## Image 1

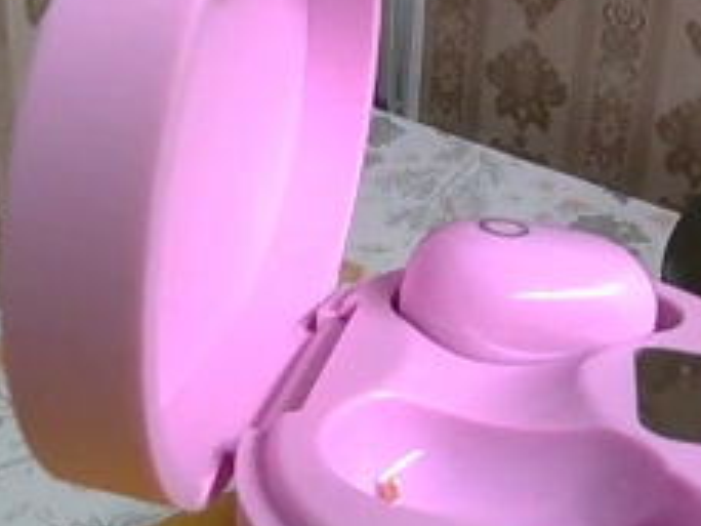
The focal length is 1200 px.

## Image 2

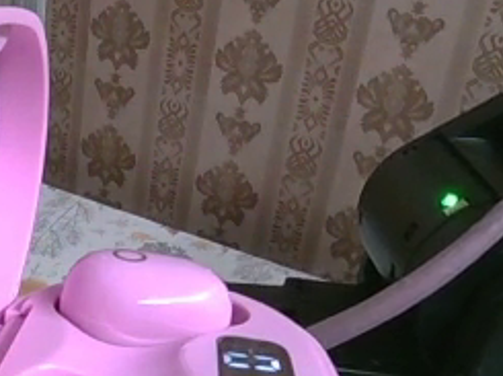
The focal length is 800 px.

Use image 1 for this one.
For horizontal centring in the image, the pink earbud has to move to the left.
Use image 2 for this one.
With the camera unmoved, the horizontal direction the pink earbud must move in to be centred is right.
